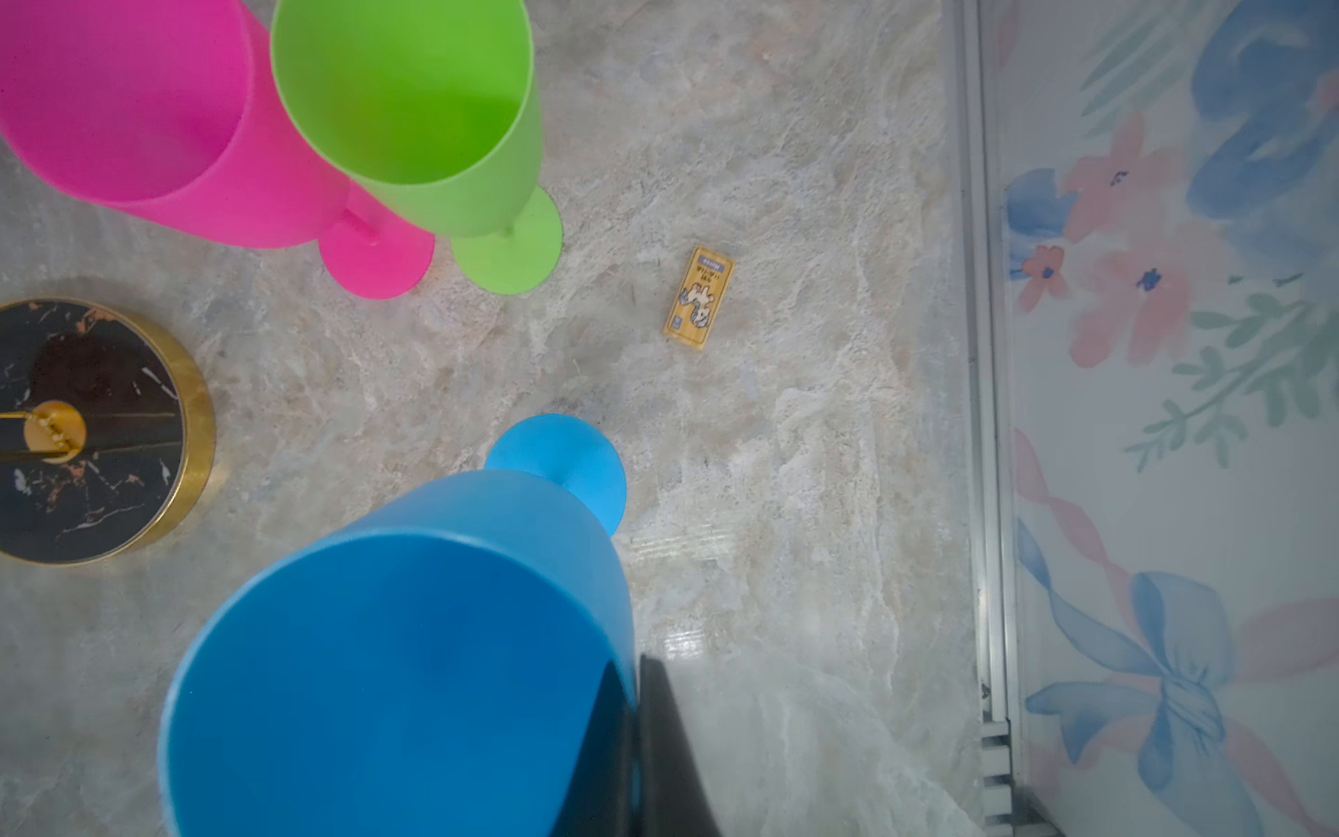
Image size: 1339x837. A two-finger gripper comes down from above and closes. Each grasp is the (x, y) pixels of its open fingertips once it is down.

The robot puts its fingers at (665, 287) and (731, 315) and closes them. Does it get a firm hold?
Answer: Yes

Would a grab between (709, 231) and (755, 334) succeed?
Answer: No

